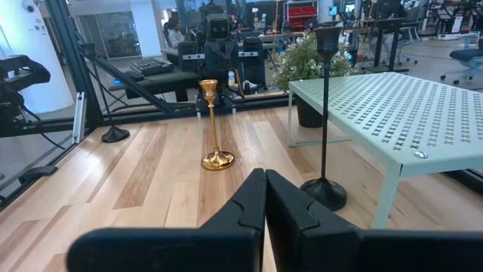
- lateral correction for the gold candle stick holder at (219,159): left
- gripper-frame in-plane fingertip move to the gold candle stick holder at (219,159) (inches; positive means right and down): (-2.1, 6.0)
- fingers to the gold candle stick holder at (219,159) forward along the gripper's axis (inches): 13.1
